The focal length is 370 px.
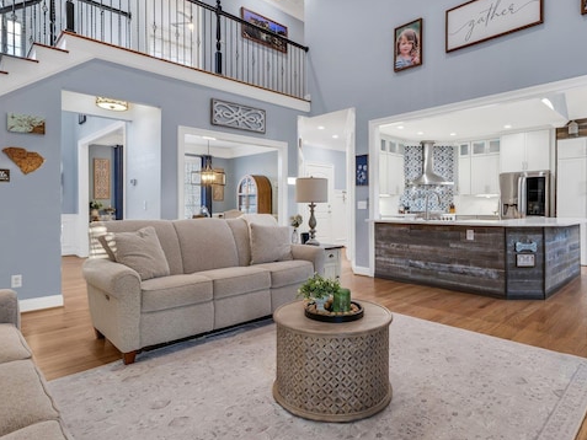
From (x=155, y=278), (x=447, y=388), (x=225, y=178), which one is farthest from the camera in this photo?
(x=225, y=178)

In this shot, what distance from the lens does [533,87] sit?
394cm

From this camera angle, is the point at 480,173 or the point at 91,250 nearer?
the point at 91,250

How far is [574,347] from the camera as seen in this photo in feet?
8.65

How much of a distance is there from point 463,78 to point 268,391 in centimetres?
439

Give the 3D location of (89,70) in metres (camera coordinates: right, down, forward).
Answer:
(-2.25, -1.66, 4.24)

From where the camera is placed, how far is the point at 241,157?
33.6ft

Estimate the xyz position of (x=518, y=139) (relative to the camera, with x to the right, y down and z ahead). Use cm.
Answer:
(440, -157, 680)

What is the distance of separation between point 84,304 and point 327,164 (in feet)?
21.7

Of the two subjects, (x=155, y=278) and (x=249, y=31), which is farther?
(x=249, y=31)

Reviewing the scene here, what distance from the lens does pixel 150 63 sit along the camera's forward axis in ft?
15.4

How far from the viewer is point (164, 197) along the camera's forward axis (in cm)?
498

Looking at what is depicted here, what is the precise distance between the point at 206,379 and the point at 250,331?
0.87m

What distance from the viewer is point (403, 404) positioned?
1930 millimetres

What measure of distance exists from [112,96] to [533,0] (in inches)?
194

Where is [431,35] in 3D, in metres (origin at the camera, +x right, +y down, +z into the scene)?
(1.90, -2.55, 4.87)

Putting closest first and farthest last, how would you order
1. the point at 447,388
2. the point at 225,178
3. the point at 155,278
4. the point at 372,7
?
the point at 447,388 → the point at 155,278 → the point at 372,7 → the point at 225,178

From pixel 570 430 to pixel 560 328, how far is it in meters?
1.71

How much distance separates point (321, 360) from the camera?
1811 millimetres

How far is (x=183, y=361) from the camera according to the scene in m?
2.58

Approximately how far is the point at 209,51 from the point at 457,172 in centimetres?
569

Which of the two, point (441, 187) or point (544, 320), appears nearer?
point (544, 320)

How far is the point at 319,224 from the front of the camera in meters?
9.19
